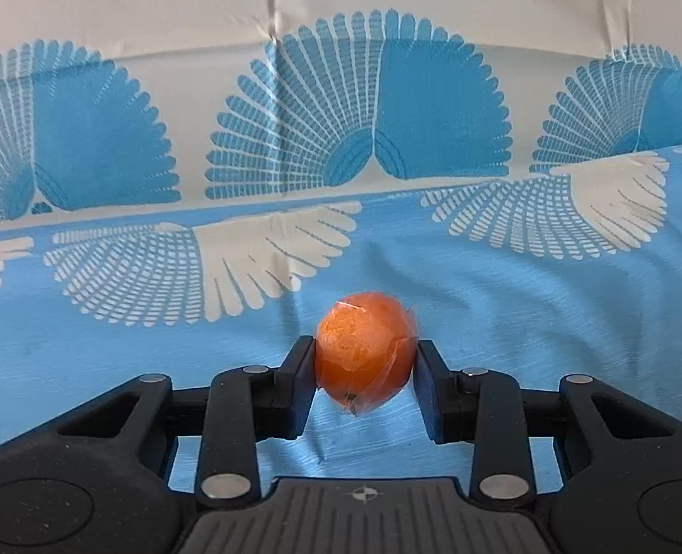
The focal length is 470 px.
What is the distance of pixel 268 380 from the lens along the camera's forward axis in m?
0.104

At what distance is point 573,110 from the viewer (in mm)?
404

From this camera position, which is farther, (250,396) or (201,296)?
(201,296)

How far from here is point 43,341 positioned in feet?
0.911

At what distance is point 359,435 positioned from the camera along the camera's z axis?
0.218 metres

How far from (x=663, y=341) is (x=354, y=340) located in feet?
0.725

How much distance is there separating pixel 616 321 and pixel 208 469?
0.270 m

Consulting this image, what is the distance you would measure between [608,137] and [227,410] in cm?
48.3

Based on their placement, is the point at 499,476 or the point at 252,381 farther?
the point at 252,381

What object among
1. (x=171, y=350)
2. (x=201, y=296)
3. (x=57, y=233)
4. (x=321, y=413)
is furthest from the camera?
(x=57, y=233)

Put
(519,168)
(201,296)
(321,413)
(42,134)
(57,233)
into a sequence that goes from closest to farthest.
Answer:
(321,413), (201,296), (42,134), (57,233), (519,168)

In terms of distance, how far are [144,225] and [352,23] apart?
9.50 inches

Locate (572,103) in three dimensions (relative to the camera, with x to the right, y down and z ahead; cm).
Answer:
(22.6, -16.7, 40.0)

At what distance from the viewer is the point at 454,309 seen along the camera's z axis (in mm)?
283

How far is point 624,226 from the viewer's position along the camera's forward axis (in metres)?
0.334

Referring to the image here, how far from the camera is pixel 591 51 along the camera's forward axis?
377 millimetres

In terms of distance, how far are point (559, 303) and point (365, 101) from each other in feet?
0.741

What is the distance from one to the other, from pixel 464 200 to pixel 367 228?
88 mm

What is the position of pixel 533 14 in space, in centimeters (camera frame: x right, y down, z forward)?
(17.5, -23.9, 35.8)

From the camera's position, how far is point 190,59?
0.339 metres

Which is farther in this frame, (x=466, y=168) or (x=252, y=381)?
(x=466, y=168)

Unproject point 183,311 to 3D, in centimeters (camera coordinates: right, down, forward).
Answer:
(-10.3, 2.4, 29.8)

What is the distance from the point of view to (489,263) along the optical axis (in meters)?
0.315
